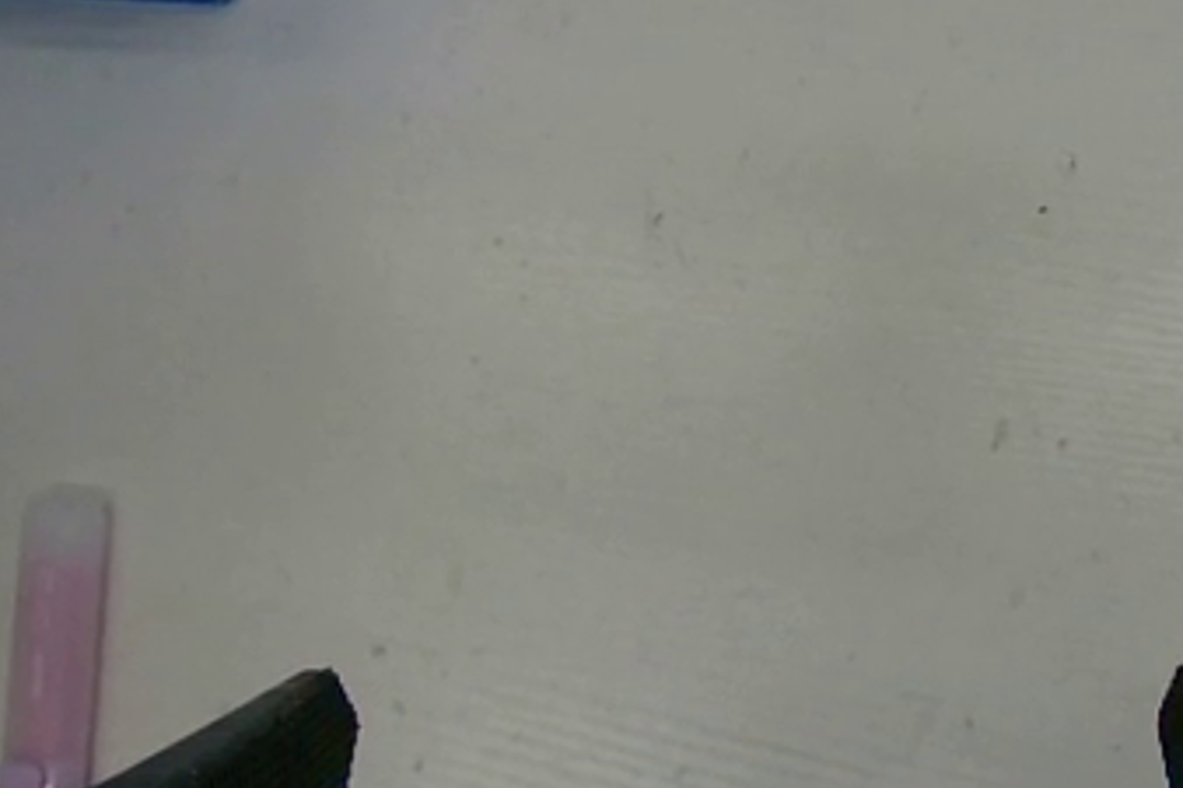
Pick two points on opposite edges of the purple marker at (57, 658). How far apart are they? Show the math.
Real size ≈ 2.3 cm
Endpoints: (13, 653), (100, 663)
Size in the image = √((100 − 13)² + (663 − 653)²) = 88 px
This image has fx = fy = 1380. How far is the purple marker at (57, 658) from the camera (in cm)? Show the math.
Distance = focal length × real size ÷ size in the image = 1380 × 2.3 ÷ 88 = 36.1 cm
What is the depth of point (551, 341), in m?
0.354
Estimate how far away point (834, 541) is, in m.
0.335
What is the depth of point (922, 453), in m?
0.330
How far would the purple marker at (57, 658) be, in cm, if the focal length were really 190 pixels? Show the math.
Distance = focal length × real size ÷ size in the image = 190 × 2.3 ÷ 88 = 5.0 cm
